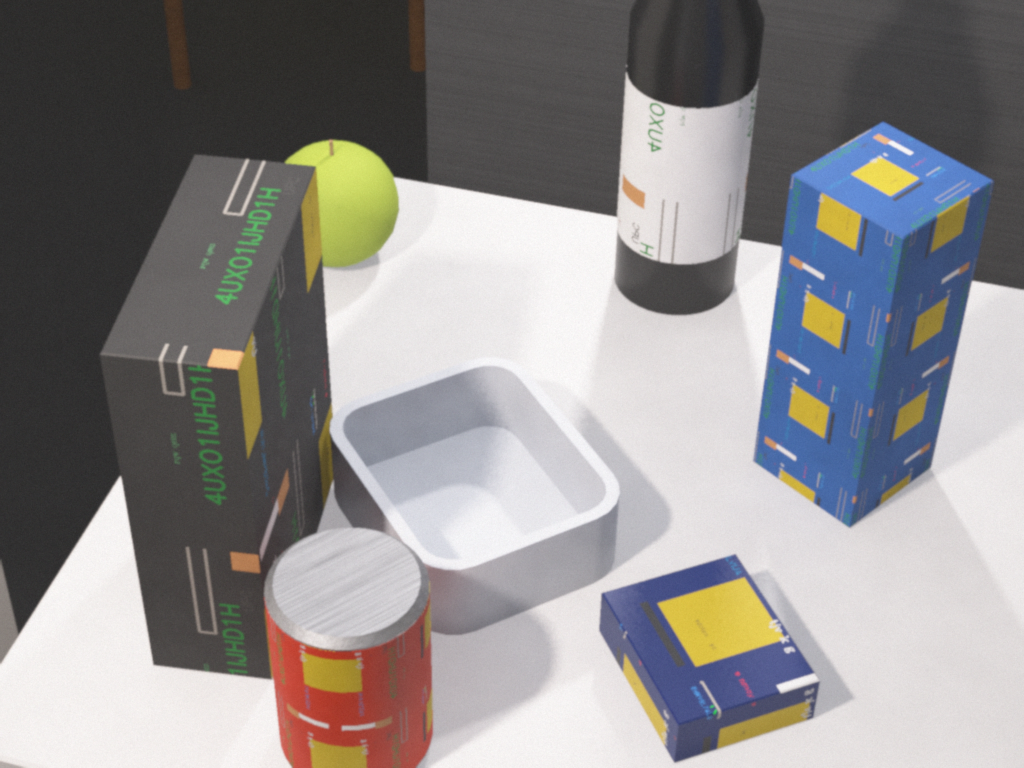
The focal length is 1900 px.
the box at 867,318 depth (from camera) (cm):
94.4
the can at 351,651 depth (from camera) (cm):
82.4
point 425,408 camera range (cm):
105.2
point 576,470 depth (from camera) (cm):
101.5
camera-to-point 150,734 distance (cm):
92.0
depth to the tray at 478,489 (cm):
104.5
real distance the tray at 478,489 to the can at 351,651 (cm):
23.4
